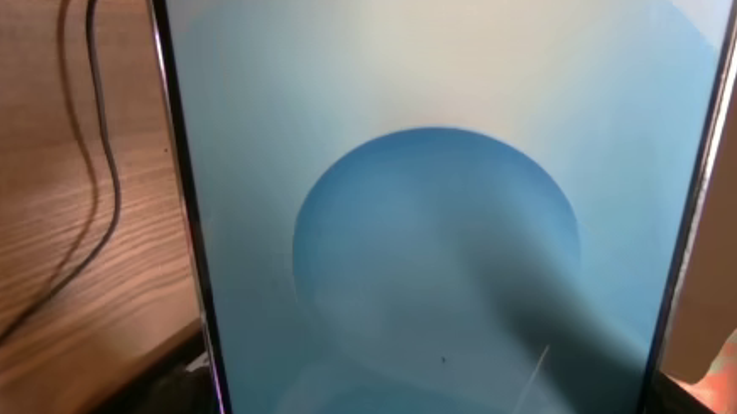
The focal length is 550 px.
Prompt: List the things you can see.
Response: I can see a lit screen, a dark cable, a wood-grain surface and a plain brown surface.

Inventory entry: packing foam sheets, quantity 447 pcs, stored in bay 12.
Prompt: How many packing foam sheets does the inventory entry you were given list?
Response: The entry lists 447 pcs of packing foam sheets.

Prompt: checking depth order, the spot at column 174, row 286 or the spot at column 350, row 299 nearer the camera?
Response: The spot at column 350, row 299

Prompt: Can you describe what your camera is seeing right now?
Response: A lit screen showing a blue circle on a pale blue background fills most of the view, with a wood-grain surface and a dark cable to its left.

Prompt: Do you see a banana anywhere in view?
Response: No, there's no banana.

